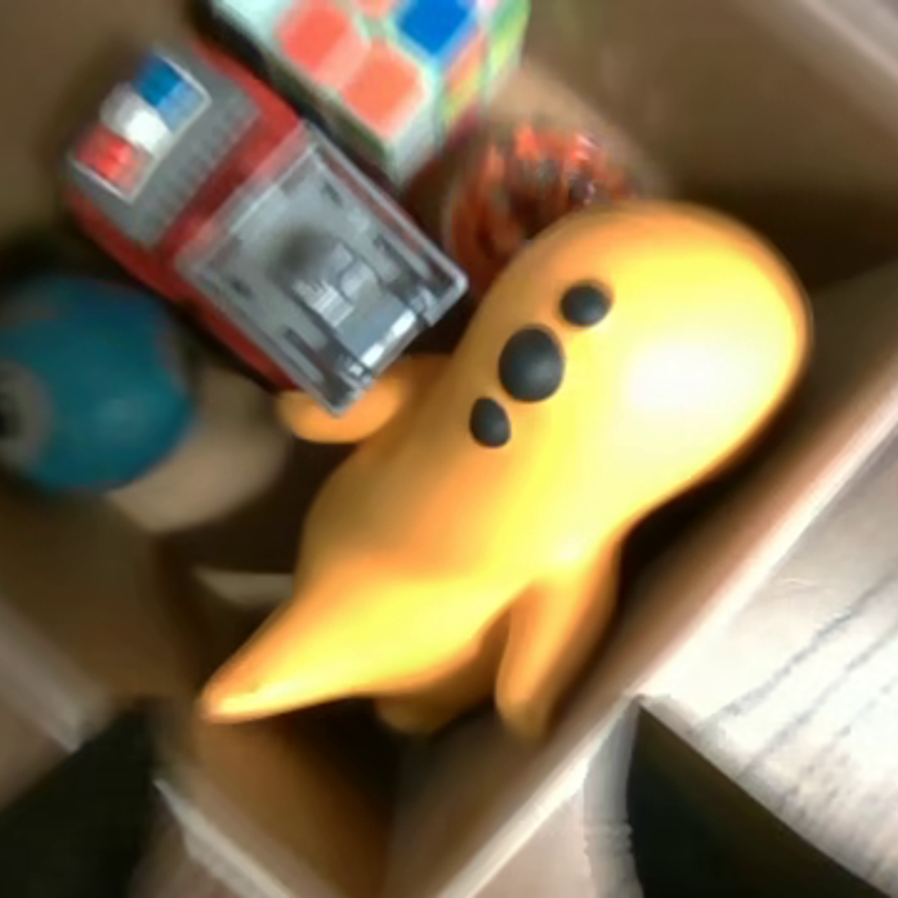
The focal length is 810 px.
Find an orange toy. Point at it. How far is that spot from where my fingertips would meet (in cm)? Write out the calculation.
Where the fingertips would meet: at (370, 737), depth ≈ 9.5 cm
Orange toy: at (612, 382), depth ≈ 15.3 cm
Ahead = object depth - fingertip depth = 15.3 - 9.5 = 5.8 cm
Right of the fingertips ≈ 4.5 cm
Down from the fingertips ≈ -4.7 cm
Distance = √(ahead² + right² + down²) = √(5.8² + 4.5² + (-4.7)²) = 8.7 cm
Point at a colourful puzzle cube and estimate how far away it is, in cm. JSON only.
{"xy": [390, 66], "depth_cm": 18.4}
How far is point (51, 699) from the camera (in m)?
0.157
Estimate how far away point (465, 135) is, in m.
0.237
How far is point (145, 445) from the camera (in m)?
0.205
